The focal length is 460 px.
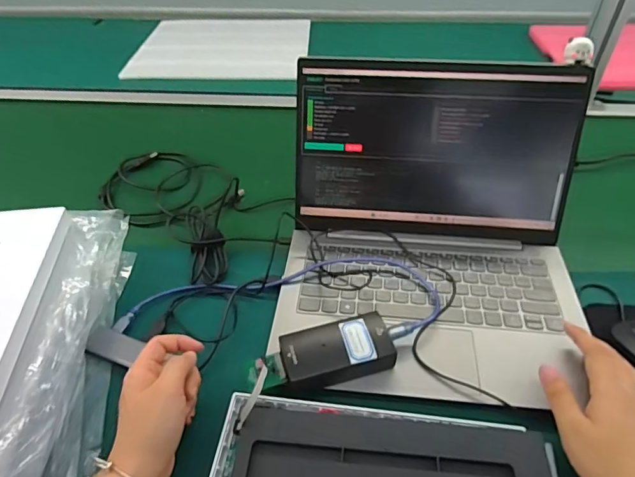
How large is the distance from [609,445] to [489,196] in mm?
300

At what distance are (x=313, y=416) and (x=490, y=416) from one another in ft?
0.512

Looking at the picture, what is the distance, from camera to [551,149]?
53.4cm

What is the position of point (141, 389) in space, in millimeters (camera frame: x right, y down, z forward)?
(-143, 122, 374)

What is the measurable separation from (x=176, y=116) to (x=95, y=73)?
680mm

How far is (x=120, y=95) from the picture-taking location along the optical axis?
1102mm

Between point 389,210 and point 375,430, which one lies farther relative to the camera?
point 389,210

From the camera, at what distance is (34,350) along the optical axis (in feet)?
1.365

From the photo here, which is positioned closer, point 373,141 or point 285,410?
point 285,410

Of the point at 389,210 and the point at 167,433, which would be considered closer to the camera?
the point at 167,433

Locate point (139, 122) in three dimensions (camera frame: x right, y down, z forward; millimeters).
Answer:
(-450, -292, 1161)

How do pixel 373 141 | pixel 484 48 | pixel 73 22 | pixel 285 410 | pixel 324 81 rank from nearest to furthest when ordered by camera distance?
pixel 285 410 → pixel 324 81 → pixel 373 141 → pixel 484 48 → pixel 73 22

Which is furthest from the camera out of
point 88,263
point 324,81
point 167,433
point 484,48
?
point 484,48

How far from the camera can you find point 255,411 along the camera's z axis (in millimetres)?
404

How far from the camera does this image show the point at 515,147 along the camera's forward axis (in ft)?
1.771

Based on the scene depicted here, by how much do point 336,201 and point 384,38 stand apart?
781mm

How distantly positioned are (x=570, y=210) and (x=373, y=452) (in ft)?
2.044

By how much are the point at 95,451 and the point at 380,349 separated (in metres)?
0.275

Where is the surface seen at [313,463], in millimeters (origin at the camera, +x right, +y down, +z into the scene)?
(-3, 181, 371)

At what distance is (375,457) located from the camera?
0.372 m

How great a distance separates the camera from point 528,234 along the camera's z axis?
0.573m

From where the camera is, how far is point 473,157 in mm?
547

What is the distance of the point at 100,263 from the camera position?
51.4cm
